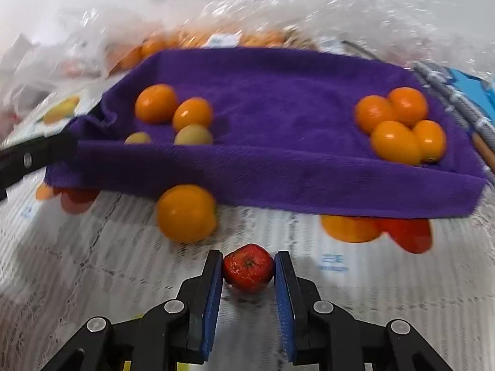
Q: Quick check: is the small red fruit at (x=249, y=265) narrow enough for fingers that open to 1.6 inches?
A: Yes.
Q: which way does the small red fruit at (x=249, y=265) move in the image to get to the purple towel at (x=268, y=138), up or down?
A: up
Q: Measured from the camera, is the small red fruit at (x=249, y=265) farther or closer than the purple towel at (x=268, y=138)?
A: closer
